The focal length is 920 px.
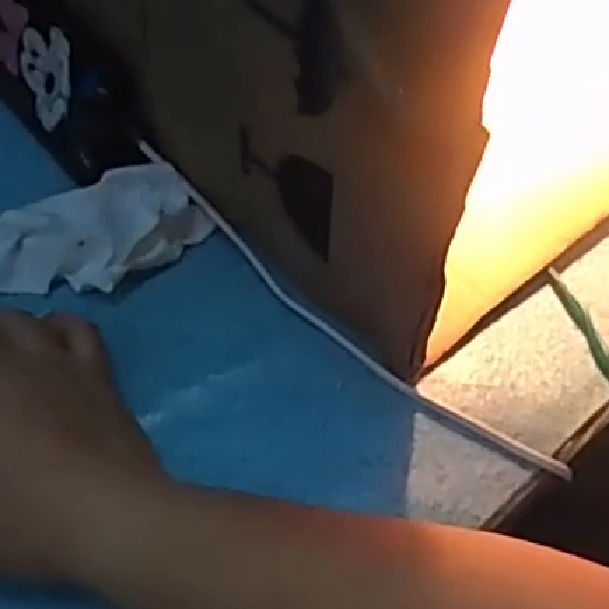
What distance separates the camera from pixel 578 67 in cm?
57.9

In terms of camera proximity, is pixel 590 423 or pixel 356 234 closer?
pixel 356 234

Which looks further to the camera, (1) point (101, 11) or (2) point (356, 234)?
(1) point (101, 11)

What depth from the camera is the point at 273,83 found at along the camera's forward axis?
35.4 centimetres

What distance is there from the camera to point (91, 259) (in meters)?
0.45

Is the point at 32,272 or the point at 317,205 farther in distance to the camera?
the point at 32,272

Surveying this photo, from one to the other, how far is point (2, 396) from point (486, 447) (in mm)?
205

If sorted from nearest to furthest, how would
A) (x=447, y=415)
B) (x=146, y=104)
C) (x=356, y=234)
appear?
1. (x=356, y=234)
2. (x=447, y=415)
3. (x=146, y=104)

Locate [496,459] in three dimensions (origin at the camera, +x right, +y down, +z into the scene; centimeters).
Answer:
(8.4, 6.8, 40.1)

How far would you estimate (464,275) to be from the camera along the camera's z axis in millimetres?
465

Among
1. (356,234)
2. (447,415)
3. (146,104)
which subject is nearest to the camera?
(356,234)

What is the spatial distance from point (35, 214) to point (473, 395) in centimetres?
23.1

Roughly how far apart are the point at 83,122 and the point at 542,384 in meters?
0.27

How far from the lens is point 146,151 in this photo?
480 millimetres

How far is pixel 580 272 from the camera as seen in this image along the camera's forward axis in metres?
0.46

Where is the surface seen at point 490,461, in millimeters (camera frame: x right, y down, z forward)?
(81, 68, 401)

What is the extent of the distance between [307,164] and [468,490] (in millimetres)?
153

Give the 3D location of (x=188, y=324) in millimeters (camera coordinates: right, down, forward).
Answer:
(-55, 9, 437)

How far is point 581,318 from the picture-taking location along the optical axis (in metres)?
0.44

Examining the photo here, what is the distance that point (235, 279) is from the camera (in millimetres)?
451

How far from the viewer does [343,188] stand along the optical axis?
0.36 metres

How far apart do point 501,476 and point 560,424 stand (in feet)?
0.13

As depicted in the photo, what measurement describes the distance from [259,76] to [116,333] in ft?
0.47
